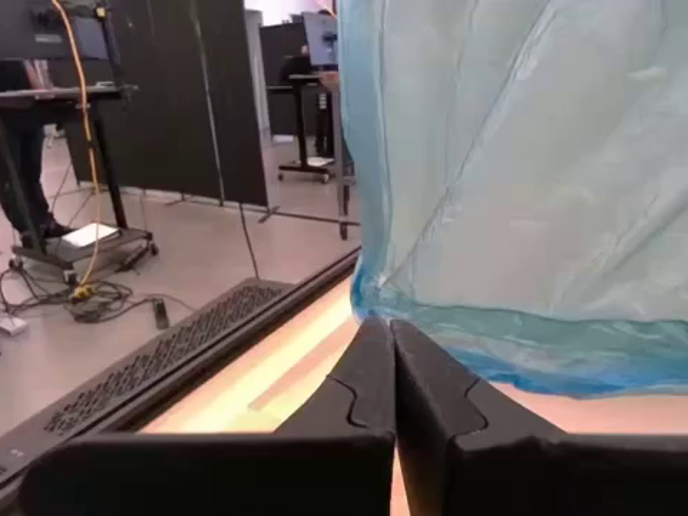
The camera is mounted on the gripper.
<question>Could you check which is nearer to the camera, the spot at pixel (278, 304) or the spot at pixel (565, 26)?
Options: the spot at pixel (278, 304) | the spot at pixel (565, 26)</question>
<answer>the spot at pixel (565, 26)</answer>
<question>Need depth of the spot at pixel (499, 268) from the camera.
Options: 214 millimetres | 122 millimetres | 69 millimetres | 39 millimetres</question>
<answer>214 millimetres</answer>
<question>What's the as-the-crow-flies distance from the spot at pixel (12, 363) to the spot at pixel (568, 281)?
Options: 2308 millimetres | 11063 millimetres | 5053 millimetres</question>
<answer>2308 millimetres</answer>
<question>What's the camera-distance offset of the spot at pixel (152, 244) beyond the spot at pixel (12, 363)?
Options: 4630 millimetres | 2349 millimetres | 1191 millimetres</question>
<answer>1191 millimetres</answer>
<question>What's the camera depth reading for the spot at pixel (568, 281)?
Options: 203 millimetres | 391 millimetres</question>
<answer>203 millimetres</answer>
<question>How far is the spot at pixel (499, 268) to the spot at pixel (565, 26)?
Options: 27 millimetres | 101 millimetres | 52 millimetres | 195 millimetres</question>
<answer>101 millimetres</answer>
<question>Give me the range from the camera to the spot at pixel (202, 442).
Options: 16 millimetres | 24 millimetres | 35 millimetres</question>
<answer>35 millimetres</answer>
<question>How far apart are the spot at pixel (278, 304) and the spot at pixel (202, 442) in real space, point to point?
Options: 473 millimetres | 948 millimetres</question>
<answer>473 millimetres</answer>
